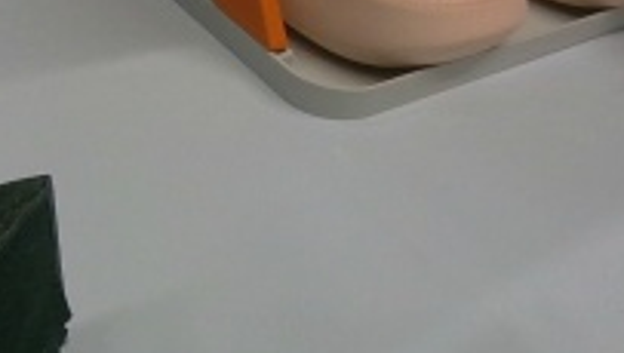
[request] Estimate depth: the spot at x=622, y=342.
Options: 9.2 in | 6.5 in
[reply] 6.5 in
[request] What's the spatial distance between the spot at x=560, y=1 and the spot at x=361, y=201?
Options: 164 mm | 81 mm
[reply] 164 mm
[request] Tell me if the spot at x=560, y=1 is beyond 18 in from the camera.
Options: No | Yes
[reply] No
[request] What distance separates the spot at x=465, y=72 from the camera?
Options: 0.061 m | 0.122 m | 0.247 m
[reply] 0.247 m
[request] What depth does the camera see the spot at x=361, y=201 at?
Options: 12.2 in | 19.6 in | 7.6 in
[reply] 7.6 in
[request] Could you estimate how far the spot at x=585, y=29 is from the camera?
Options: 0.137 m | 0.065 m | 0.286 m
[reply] 0.286 m
